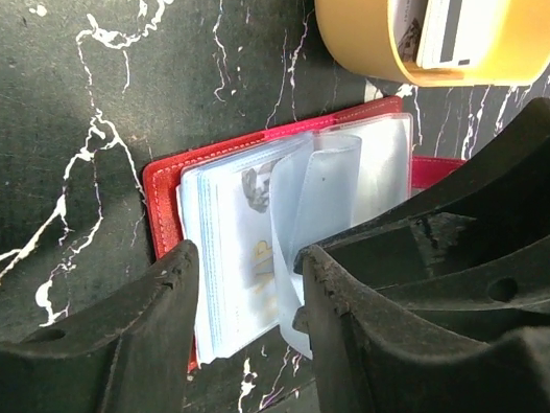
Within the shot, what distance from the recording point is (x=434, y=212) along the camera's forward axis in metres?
0.18

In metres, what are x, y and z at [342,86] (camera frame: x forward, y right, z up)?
(0.223, 0.033, 0.059)

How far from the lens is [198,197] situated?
0.17m

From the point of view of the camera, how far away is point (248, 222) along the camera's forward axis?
19.0 cm

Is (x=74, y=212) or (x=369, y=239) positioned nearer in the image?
(x=74, y=212)

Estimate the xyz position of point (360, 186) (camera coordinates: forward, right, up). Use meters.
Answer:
(0.227, 0.042, 0.010)

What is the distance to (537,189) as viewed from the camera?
0.576ft

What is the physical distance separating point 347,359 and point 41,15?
0.12m

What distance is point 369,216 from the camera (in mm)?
235

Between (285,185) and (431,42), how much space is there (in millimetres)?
103

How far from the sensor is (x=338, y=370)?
8.8cm

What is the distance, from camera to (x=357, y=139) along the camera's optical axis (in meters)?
0.21

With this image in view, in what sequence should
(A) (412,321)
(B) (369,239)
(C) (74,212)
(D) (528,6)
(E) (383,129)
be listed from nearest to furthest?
(A) (412,321), (C) (74,212), (B) (369,239), (E) (383,129), (D) (528,6)

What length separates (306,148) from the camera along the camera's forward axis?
0.661 feet

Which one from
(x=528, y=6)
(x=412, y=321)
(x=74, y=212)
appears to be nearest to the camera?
(x=412, y=321)

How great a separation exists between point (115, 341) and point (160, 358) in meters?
0.03

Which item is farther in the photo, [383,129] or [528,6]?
[528,6]

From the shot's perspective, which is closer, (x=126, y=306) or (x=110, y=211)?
(x=126, y=306)

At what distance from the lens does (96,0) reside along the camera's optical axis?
0.434 ft

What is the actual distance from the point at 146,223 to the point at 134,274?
2.2 cm

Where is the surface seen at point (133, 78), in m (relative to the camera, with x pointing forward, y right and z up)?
(0.149, -0.048, 0.043)

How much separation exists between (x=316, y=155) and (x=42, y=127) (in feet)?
0.37

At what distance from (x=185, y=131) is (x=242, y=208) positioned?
0.04 meters
